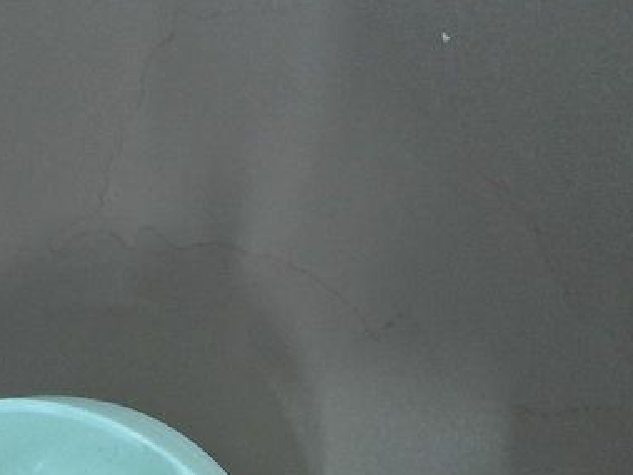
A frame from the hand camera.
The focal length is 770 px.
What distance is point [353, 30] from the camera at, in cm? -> 22.8 centimetres
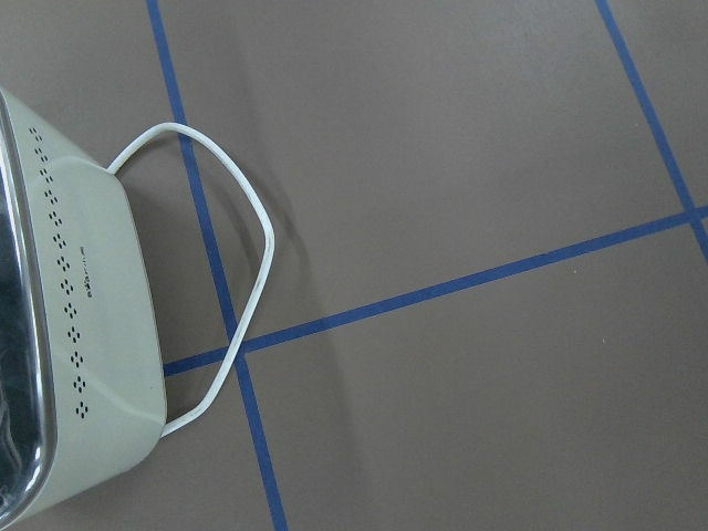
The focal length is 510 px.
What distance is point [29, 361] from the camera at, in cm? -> 24.1 centimetres
